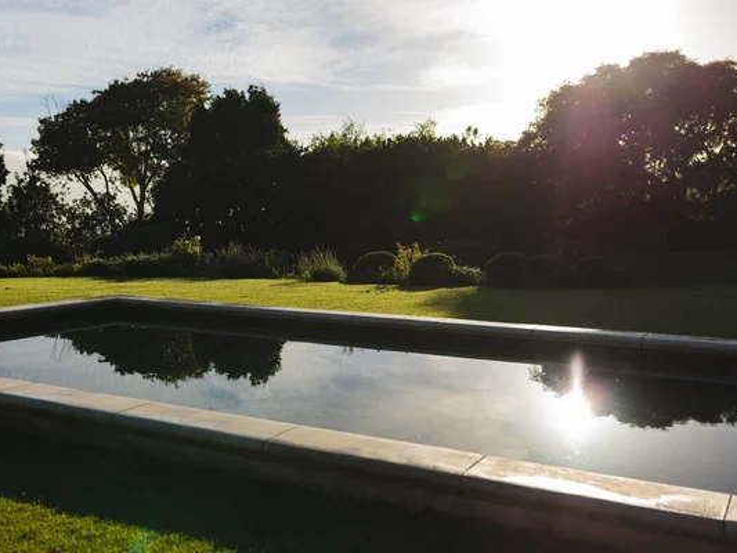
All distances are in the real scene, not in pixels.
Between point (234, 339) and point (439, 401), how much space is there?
325 centimetres

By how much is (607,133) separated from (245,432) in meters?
19.1

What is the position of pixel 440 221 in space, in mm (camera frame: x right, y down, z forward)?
(2057, -1564, 18418)

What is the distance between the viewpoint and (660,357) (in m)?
5.43

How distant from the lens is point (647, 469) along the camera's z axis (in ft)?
11.4

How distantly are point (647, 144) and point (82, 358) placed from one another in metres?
18.1

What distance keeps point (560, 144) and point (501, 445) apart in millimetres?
17358

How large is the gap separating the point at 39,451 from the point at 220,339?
387cm

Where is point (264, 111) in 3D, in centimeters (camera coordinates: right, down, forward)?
(-375, -596, 2318)

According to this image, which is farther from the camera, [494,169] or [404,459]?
[494,169]

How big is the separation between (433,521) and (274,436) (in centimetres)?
84

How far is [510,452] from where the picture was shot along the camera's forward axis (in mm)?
3755

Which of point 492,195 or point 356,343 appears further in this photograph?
point 492,195

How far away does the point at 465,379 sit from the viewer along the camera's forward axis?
17.7ft

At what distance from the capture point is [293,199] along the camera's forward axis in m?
19.7

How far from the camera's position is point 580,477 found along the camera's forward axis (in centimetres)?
258

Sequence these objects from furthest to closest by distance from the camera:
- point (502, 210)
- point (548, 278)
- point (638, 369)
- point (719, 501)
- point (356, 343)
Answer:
point (502, 210) → point (548, 278) → point (356, 343) → point (638, 369) → point (719, 501)

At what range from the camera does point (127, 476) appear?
314cm

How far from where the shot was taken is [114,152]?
27379 millimetres

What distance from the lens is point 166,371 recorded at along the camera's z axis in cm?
589

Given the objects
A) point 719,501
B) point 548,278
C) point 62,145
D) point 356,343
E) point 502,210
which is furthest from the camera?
point 62,145

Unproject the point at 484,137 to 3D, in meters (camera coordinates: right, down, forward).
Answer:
(3.54, -4.24, 19.63)

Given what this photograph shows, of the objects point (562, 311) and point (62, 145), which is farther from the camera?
point (62, 145)
